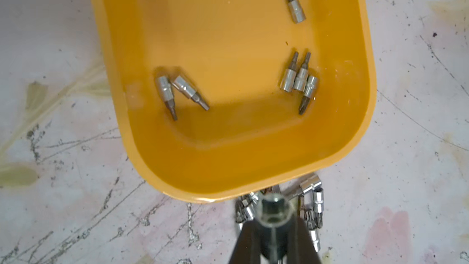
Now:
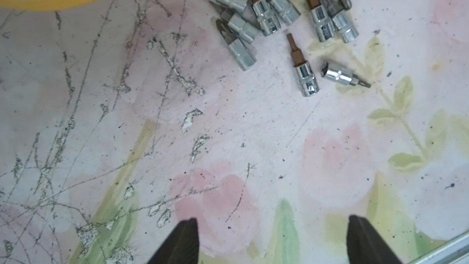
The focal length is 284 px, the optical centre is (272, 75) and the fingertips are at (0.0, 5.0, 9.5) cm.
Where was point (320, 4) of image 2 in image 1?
[305, 219]
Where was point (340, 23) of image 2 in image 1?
[313, 236]
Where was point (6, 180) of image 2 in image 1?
out of view
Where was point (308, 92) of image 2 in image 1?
out of view
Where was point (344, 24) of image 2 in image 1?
[316, 237]
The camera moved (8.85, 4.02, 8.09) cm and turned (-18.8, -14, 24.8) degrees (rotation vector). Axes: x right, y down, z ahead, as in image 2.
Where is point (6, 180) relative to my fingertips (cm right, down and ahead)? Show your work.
Same point in image 1: out of view, so can't triangulate
Depth by eye: about 18.4 cm
Right of the camera: about -17.3 cm
Down from the camera: about 6.4 cm
From the fingertips = (right, down, depth) - fingertips = (-17.3, 6.4, 18.4) - (0.0, 5.0, 9.5) = (-17.3, 1.4, 8.9) cm
Between the fingers? no
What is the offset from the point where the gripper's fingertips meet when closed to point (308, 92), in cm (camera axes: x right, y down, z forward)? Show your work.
Same point in image 1: out of view, so can't triangulate
Depth by eye: about 18.1 cm
Right of the camera = (x - centre x) * depth / focal length = (308 - 272) * 18.1 / 284 = 2.3 cm
Down from the camera = (y - centre y) * depth / focal length = (92 - 75) * 18.1 / 284 = 1.1 cm
From the fingertips = (right, down, depth) - fingertips = (2.3, 1.1, 18.1) - (0.0, 5.0, 9.5) = (2.3, -3.9, 8.6) cm
Between the fingers? no
